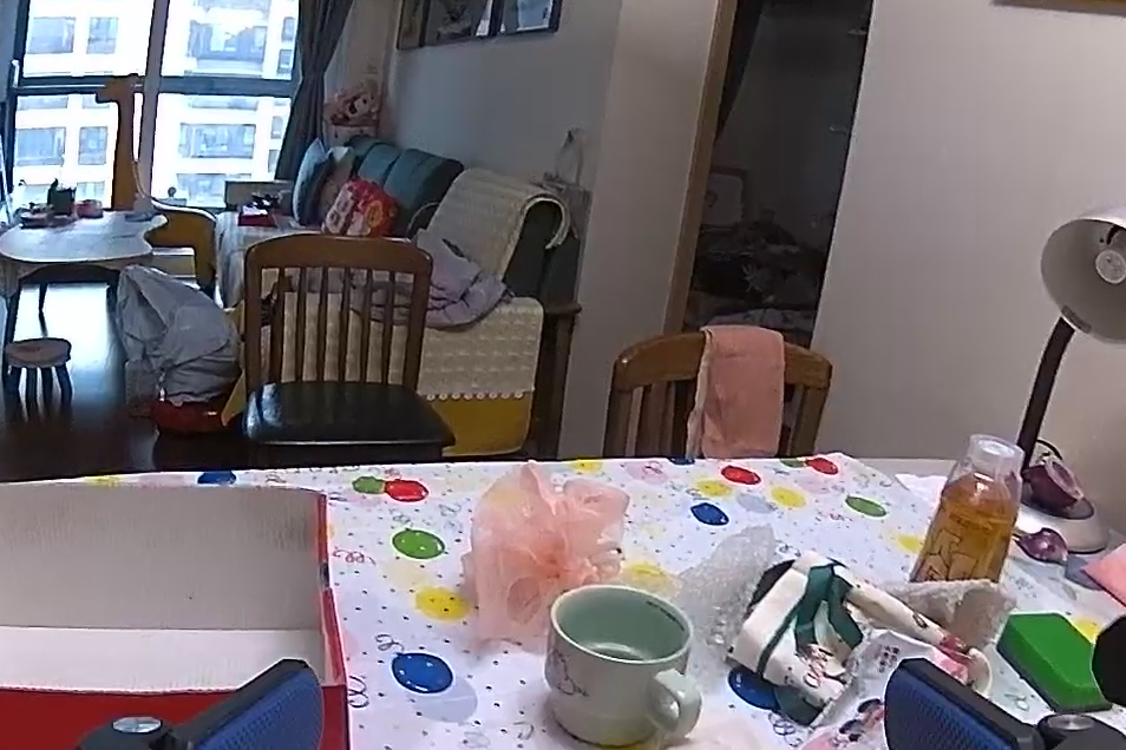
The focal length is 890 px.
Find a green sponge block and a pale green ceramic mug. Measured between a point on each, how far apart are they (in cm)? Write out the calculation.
Green sponge block: pixel (1042, 647), depth: about 64.6 cm
Pale green ceramic mug: pixel (636, 695), depth: about 50.2 cm
Difference across the image: about 33.7 cm
Depth difference = 64.6 - 50.2 = 14.4 cm
Total distance = sqrt(difference across the image^2 + depth difference^2) = sqrt(33.7^2 + 14.4^2) = 36.6 cm
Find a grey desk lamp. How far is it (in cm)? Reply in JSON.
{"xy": [1108, 258], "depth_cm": 75.6}
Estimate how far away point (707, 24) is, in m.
2.278
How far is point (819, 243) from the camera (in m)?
3.999
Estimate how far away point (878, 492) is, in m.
0.985
